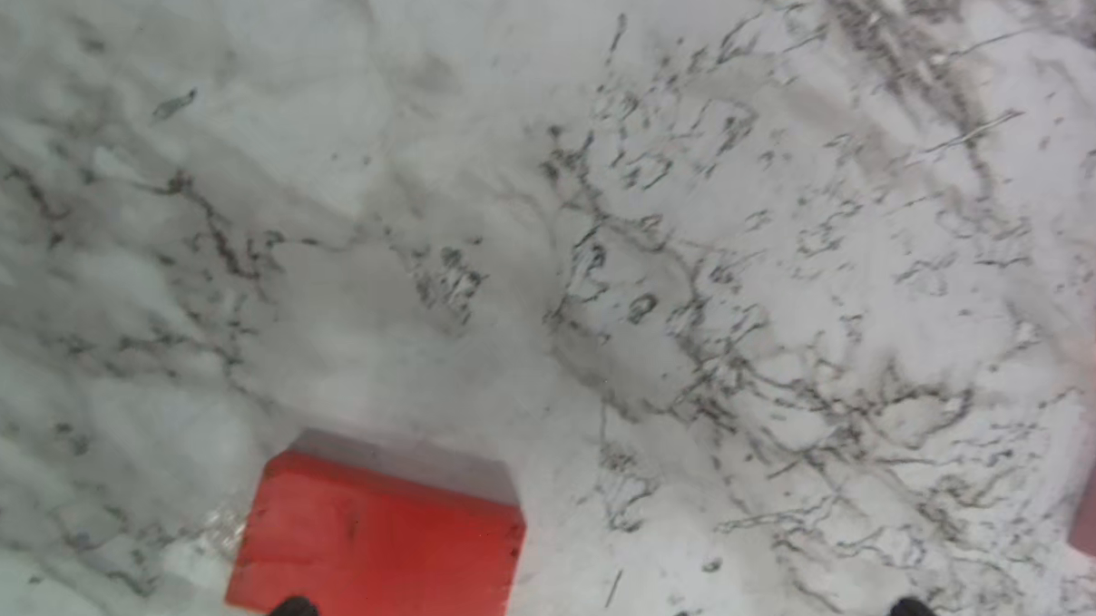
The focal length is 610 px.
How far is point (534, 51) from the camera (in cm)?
16.4
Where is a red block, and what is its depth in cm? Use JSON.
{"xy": [392, 551], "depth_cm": 13.8}
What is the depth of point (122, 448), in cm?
14.2
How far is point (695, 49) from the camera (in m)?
0.173
